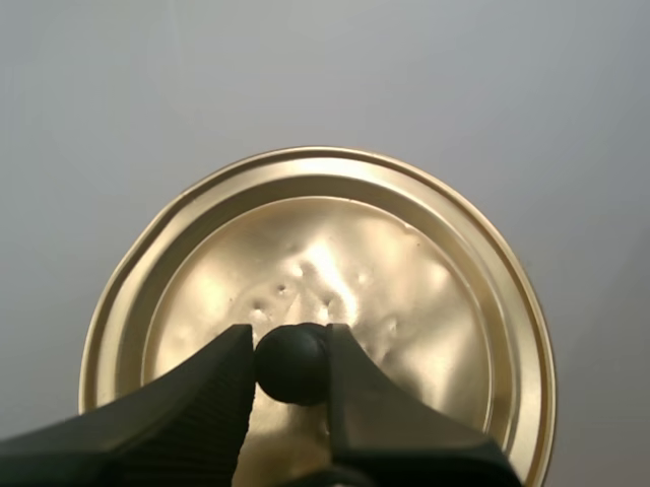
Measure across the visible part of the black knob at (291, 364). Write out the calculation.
Real size ≈ 2.2 cm
Edges: (291, 326), (291, 403)
Apparent size = 403 − 326 = 77 px
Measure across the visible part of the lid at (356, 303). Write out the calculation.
Real size ≈ 15.6 cm
Edges: (120, 264), (546, 335)
Apparent size = √((546 − 120)² + (335 − 264)²) = 432 px
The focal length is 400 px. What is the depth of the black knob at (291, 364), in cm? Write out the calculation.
Depth = focal length × real size ÷ apparent size = 400 × 2.2 ÷ 77 = 11.4 cm
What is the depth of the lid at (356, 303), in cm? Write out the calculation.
Depth = focal length × real size ÷ apparent size = 400 × 15.6 ÷ 432 = 14.4 cm
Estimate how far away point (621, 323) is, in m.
0.424
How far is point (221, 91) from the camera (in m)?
0.304
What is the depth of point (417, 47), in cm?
31.5
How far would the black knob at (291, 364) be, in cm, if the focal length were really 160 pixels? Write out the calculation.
Depth = focal length × real size ÷ apparent size = 160 × 2.2 ÷ 77 = 4.6 cm
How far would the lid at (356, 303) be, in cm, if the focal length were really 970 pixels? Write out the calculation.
Depth = focal length × real size ÷ apparent size = 970 × 15.6 ÷ 432 = 35.0 cm
